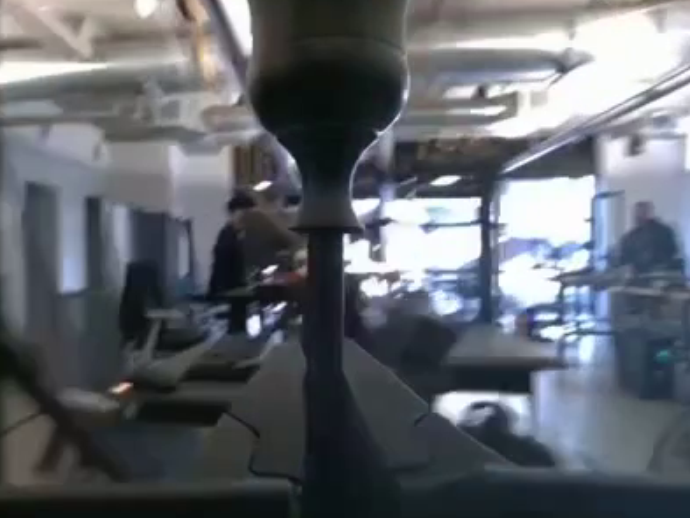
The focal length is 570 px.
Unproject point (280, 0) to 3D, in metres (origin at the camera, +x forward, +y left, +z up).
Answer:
(0.088, 0.010, 0.040)

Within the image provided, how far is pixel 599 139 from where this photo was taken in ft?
16.255

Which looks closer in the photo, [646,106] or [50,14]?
[50,14]

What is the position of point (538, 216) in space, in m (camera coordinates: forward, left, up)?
(4.918, -1.532, 0.340)

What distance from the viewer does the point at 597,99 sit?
4.915 m

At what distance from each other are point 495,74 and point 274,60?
5.000m

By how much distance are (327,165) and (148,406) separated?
1.005 m

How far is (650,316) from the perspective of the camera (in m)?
4.322

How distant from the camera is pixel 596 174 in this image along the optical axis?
4.899 meters

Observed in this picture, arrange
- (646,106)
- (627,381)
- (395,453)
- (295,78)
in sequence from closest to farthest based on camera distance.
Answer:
(395,453) → (295,78) → (627,381) → (646,106)

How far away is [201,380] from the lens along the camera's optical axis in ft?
3.638

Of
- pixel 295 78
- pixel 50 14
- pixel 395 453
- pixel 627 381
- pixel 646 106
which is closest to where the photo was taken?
pixel 395 453

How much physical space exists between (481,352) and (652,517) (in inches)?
40.64

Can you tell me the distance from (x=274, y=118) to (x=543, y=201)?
511.5 centimetres

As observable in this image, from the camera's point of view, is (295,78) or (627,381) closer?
(295,78)

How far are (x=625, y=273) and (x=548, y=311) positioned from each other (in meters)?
0.619

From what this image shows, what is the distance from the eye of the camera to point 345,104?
3.49 inches

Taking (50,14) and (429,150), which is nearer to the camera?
(50,14)

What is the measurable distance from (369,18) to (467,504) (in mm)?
71

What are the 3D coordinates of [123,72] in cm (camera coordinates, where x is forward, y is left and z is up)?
(426.0, 173.5, 146.3)

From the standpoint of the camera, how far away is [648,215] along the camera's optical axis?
4771 millimetres

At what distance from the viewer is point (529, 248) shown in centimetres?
488.1

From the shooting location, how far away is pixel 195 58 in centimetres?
427.5
